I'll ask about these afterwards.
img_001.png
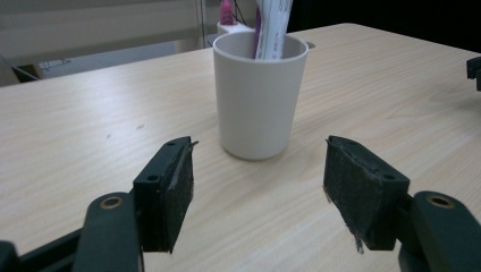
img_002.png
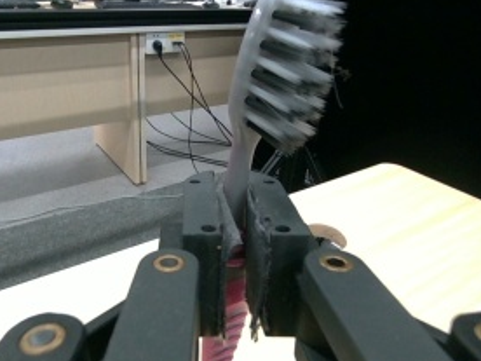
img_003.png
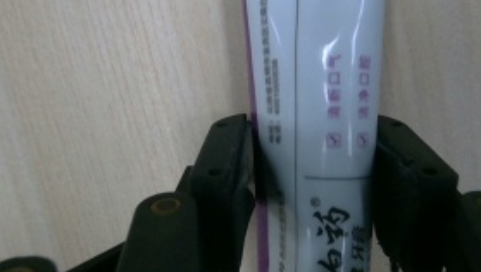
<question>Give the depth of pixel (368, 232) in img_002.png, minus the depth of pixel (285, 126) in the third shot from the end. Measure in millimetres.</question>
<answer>229</answer>
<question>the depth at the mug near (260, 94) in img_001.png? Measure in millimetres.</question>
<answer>182</answer>
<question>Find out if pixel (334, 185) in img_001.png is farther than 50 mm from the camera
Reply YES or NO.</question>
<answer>YES</answer>
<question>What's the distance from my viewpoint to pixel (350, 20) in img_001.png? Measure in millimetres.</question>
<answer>1261</answer>
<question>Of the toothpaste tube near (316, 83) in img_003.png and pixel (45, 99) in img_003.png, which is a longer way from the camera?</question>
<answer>pixel (45, 99) in img_003.png</answer>
